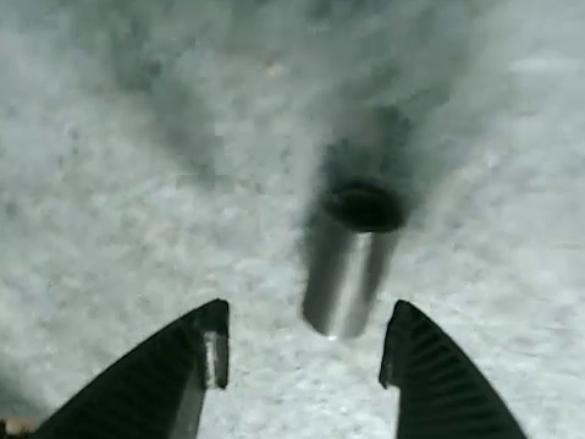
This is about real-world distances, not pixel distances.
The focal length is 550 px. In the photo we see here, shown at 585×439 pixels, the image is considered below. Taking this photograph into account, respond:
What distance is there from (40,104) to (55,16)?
0.074ft

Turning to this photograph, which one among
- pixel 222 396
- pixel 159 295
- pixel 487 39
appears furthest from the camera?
pixel 222 396

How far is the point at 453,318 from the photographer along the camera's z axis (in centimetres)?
14.2

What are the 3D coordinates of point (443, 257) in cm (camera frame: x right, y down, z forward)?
(3.6, 0.9, 13.2)

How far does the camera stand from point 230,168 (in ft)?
0.42

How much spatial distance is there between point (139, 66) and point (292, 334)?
84 millimetres

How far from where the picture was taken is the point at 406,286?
140 mm

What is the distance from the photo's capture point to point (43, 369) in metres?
0.19

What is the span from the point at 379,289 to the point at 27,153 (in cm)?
9.6

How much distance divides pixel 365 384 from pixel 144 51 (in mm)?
110

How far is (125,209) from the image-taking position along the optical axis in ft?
0.47

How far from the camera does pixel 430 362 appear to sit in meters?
0.11

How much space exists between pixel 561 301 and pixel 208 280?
8.9 centimetres

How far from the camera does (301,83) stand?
0.377ft

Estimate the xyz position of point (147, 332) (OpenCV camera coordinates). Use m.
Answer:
(-0.046, 0.035, 0.172)

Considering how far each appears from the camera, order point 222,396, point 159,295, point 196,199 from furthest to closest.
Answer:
point 222,396, point 159,295, point 196,199

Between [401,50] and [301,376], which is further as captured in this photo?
[301,376]

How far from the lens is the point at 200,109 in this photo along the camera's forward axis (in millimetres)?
122

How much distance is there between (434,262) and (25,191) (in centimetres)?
10.8

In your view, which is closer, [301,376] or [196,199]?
[196,199]

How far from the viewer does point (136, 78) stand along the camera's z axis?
4.76 inches

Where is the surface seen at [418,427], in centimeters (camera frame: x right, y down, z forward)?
(2.0, 3.4, 9.1)

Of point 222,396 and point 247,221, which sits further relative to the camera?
point 222,396
